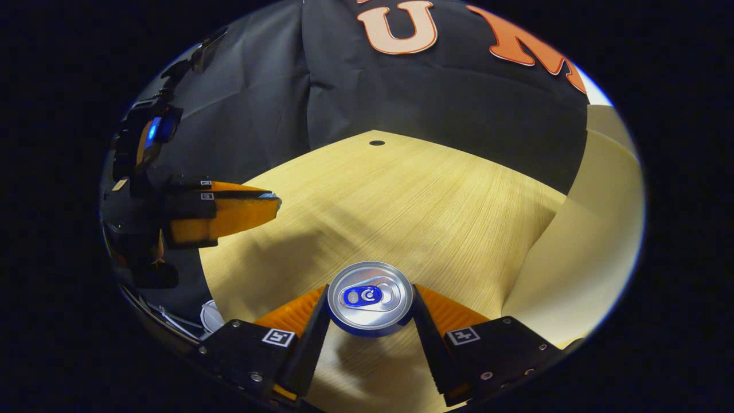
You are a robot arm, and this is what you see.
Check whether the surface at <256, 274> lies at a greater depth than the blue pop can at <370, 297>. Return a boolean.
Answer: true
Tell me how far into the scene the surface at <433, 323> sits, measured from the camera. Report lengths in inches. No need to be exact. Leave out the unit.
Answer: 3
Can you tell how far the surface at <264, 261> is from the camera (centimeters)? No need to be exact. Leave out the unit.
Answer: 26
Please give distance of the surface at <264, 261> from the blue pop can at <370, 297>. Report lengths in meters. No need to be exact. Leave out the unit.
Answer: 0.22
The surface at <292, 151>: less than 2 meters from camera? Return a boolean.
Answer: true
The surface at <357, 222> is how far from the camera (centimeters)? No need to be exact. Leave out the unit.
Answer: 31
